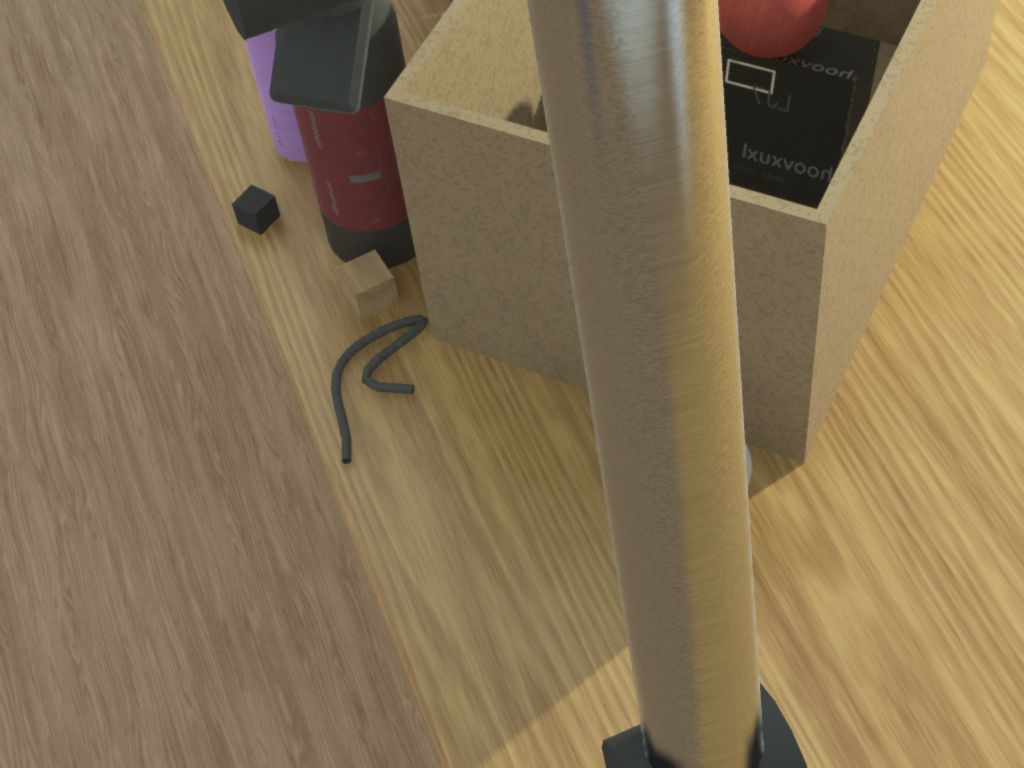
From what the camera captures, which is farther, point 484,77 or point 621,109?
point 484,77

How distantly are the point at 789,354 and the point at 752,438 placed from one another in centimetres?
9.7

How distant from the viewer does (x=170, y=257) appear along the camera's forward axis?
2157mm

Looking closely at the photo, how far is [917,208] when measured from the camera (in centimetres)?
114.1

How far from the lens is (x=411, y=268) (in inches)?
45.64

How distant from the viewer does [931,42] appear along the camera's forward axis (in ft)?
3.219

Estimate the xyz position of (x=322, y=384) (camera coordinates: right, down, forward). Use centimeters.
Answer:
(-12.4, 0.0, 110.6)

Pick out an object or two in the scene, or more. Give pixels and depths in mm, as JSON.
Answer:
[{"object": "cube", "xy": [368, 285], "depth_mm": 1116}]

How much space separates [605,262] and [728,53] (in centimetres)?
66.1

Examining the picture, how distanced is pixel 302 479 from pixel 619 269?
149.2cm

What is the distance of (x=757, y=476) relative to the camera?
1.035 meters

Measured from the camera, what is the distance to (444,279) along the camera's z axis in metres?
1.060

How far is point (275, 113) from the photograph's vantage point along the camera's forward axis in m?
1.189

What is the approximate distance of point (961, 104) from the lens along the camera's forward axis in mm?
1179

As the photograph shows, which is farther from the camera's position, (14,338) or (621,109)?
(14,338)

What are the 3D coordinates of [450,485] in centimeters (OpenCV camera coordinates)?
(-3.8, 6.3, 105.0)

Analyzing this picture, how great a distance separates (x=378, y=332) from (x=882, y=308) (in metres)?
0.332

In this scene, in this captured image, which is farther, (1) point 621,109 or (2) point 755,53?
(2) point 755,53
